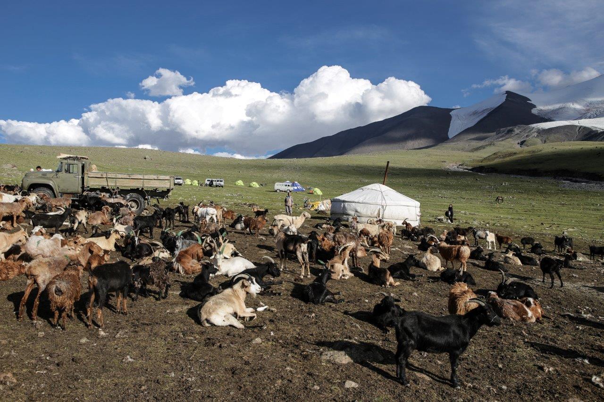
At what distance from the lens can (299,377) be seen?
260 inches

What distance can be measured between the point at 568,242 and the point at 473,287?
13940 millimetres

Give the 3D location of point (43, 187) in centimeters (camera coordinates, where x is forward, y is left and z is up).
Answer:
(2389, 1600, 82)

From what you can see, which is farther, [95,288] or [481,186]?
[481,186]

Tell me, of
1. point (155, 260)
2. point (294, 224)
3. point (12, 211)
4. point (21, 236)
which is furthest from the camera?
point (294, 224)

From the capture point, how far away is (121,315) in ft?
28.6

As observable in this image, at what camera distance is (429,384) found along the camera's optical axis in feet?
22.2

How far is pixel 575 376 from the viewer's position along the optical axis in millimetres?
7465

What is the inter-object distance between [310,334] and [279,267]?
6.10 m

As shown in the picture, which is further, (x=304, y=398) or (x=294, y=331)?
(x=294, y=331)

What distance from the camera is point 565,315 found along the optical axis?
1139 cm

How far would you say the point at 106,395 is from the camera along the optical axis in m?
5.66

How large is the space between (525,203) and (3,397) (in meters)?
59.9

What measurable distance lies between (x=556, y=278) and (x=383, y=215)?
49.0 ft

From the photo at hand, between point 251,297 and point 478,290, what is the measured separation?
7833 mm

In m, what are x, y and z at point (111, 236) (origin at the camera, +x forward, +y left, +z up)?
(13.88, 6.86, -1.27)

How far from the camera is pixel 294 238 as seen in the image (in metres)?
14.0

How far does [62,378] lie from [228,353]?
8.73 ft

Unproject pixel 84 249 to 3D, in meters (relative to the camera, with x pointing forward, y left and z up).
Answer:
(11.93, 6.71, -1.50)

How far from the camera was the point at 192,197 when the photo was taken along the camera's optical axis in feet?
131

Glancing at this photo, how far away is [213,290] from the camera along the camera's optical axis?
1010cm

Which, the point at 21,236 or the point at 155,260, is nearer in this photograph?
the point at 155,260

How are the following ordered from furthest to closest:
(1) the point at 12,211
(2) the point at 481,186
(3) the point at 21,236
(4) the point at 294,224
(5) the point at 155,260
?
(2) the point at 481,186, (4) the point at 294,224, (1) the point at 12,211, (3) the point at 21,236, (5) the point at 155,260
